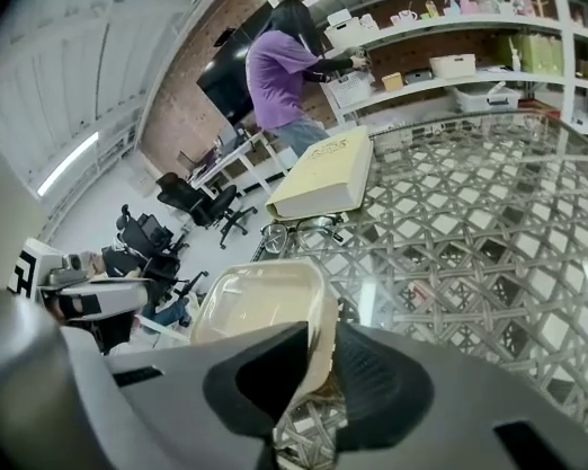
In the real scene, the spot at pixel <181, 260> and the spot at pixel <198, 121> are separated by 2344 millimetres, point to point.
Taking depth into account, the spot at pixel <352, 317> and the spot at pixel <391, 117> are 1941 millimetres apart.
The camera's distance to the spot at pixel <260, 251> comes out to 279 millimetres.
